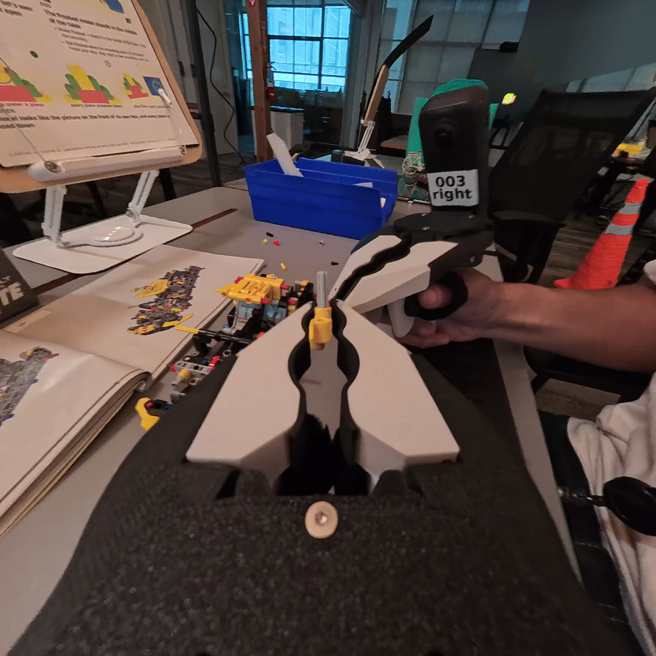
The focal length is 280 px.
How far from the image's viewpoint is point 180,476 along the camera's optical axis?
6.0 centimetres

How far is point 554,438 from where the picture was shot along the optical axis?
1.012 ft

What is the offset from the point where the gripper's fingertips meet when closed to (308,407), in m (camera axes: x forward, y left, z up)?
(0.095, 0.017, -0.086)

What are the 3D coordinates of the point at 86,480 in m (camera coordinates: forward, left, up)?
(0.190, 0.167, -0.105)

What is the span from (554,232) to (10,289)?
4.469ft

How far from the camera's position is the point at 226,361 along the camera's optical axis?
92 millimetres

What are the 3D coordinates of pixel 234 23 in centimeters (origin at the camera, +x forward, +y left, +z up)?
(456.5, 155.0, 505.2)

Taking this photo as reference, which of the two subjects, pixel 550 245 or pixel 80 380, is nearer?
pixel 80 380

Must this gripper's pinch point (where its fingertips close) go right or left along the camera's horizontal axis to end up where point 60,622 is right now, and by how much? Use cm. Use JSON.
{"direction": "left", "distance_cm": 4.0}

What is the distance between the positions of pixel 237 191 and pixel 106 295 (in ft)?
1.835

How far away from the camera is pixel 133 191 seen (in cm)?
282.9

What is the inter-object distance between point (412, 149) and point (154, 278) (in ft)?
4.232

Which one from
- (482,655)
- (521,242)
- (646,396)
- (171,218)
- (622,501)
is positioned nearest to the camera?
(482,655)

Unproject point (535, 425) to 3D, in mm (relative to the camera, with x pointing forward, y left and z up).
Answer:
(247, -186, -88)

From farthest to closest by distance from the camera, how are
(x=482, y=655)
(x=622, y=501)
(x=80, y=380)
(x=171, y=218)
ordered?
(x=171, y=218)
(x=80, y=380)
(x=622, y=501)
(x=482, y=655)

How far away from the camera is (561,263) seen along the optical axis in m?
2.335

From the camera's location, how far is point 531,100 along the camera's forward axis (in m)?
4.339

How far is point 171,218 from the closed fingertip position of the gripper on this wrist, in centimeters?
58.9

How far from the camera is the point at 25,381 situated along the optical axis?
0.227 meters

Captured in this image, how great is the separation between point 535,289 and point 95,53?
0.617 meters

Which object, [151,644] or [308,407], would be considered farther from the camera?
[308,407]

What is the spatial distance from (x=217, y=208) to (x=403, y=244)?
0.605m

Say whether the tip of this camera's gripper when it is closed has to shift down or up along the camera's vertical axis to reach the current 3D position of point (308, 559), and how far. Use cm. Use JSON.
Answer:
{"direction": "down", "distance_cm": 5.2}

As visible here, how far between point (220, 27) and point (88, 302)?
6.315 metres

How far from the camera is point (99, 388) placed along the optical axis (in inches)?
8.81

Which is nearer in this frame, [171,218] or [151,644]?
[151,644]

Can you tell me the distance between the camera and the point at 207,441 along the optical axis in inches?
2.65
